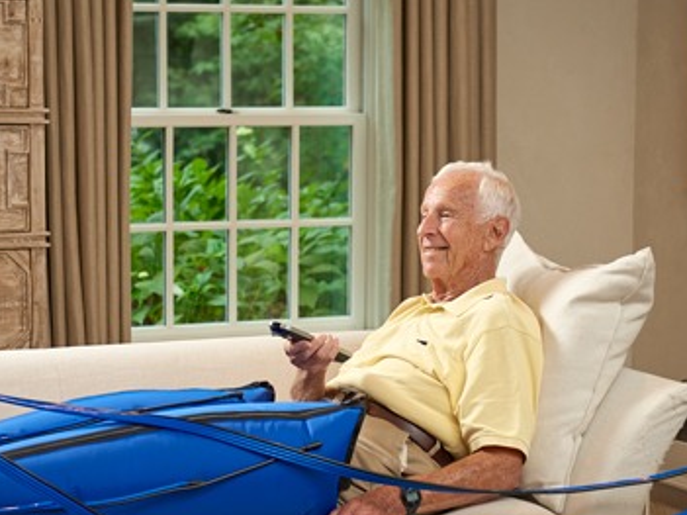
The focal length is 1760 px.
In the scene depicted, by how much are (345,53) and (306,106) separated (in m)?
0.23

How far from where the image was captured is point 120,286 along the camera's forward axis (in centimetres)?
554

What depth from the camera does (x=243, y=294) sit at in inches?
238

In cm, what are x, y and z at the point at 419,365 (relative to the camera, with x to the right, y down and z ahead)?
(16, 22, 366)

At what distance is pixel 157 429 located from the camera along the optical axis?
128 inches

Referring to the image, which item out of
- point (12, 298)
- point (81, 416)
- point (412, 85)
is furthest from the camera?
point (412, 85)

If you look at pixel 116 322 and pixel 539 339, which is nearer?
pixel 539 339

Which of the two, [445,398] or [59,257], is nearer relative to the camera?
[445,398]

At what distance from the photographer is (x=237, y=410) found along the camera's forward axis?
3.33 meters

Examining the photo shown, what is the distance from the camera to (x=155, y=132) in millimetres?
5885

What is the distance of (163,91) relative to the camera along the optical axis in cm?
586

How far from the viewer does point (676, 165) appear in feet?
20.2

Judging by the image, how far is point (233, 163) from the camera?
19.6ft

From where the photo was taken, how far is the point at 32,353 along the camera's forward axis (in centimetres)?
394

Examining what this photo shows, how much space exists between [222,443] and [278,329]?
401 millimetres

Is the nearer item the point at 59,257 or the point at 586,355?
the point at 586,355

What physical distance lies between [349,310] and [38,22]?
1677 millimetres

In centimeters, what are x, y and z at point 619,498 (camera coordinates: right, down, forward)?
(55, 48, 350)

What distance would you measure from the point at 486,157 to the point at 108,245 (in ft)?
4.52

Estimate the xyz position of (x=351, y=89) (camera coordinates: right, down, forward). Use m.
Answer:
(0.03, -0.59, 6.12)

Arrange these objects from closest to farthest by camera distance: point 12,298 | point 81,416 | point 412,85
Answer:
point 81,416 < point 12,298 < point 412,85

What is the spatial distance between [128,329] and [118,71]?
2.68ft

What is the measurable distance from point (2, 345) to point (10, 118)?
2.14 feet
